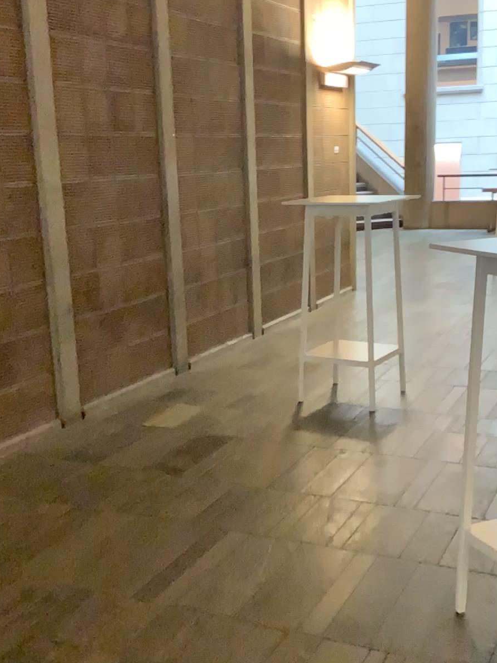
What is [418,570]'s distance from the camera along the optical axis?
3.12 meters

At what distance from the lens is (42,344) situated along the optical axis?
15.6 ft

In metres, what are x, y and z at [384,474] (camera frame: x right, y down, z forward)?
(0.62, 0.65, 4.07)

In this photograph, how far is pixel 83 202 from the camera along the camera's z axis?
16.4 feet

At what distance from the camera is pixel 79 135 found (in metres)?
4.97

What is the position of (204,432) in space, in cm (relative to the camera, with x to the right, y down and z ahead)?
(-23, 53, 466)

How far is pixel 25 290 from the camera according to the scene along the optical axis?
4.64 meters

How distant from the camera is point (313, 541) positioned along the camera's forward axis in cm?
339

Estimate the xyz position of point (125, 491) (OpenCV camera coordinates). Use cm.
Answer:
(-54, 70, 394)

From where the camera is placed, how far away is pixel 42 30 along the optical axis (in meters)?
4.70

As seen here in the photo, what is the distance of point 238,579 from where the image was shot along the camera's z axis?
311 centimetres

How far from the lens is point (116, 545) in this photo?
341cm
